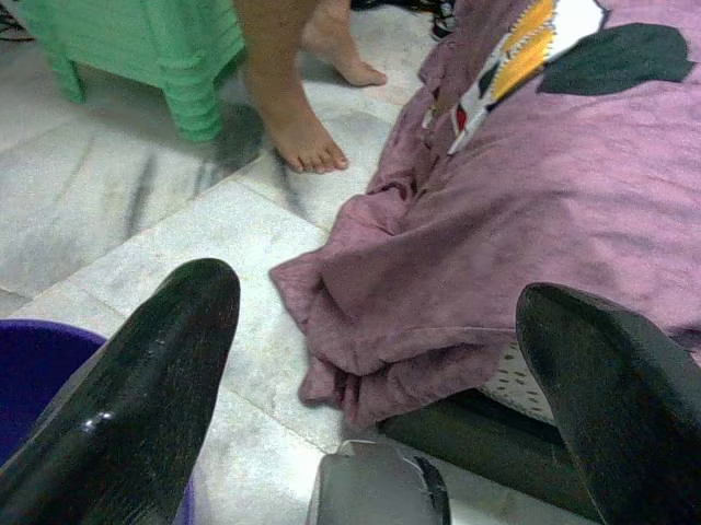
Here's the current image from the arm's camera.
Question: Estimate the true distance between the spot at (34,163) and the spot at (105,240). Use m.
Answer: 0.223 m

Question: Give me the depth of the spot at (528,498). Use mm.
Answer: 535 mm

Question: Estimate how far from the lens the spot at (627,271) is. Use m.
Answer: 0.213 m

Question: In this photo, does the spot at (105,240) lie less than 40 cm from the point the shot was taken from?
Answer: no

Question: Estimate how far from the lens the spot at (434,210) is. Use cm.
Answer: 33.6 cm

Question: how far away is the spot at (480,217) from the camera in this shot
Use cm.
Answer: 28.1 cm

